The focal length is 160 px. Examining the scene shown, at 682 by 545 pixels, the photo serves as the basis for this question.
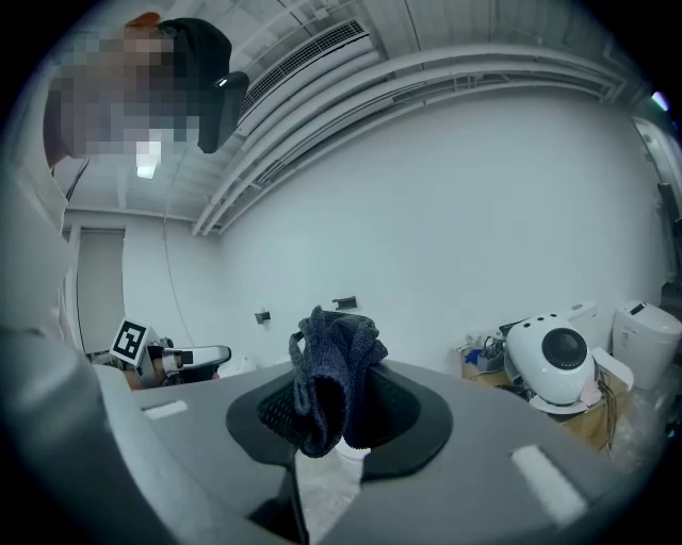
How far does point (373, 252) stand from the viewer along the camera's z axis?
123.1 centimetres

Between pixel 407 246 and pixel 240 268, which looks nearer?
pixel 407 246

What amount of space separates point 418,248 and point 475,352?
76.5 cm

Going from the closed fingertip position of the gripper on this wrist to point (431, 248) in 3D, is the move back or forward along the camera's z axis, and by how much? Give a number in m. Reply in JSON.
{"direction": "forward", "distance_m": 0.932}

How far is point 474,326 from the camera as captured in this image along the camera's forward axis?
0.899 metres

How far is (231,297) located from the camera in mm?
2182

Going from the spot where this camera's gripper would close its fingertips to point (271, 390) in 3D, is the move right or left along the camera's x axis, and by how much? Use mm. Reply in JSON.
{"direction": "left", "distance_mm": 24}

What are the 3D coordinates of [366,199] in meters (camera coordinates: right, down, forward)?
(0.209, -0.619, 1.246)

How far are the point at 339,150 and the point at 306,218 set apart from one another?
75.9 centimetres

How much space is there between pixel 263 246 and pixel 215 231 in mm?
1370

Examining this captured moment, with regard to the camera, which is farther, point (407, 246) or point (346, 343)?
point (407, 246)

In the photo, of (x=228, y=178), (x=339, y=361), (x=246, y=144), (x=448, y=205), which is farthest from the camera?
(x=228, y=178)

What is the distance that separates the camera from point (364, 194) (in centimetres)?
124.7

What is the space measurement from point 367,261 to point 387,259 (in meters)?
0.161

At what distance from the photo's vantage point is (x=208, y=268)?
2.148 meters

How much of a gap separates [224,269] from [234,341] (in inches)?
45.76

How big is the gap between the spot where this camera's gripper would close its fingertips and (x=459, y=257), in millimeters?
1186

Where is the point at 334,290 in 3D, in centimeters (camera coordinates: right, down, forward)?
(-5.7, 13.6, 139.5)

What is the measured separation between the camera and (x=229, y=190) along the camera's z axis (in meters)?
1.630

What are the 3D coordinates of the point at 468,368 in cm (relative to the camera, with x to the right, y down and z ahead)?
(74.0, 54.8, 70.8)

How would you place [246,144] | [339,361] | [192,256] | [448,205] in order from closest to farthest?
[339,361]
[448,205]
[246,144]
[192,256]

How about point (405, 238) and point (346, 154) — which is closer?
point (405, 238)

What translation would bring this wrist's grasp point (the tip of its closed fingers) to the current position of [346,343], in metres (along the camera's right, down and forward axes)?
(0.011, -0.012, -0.014)

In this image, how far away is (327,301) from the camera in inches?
56.26

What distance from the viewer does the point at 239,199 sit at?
2011 mm

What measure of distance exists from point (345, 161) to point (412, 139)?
0.622 meters

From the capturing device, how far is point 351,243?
1313 mm
